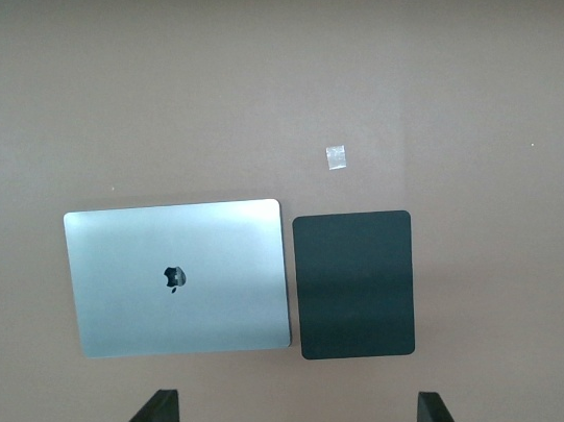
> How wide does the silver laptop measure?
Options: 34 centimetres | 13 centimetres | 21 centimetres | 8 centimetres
21 centimetres
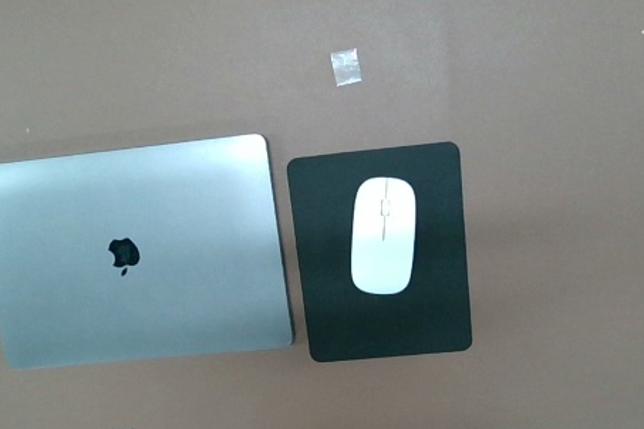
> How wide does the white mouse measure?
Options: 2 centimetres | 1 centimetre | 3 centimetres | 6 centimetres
6 centimetres
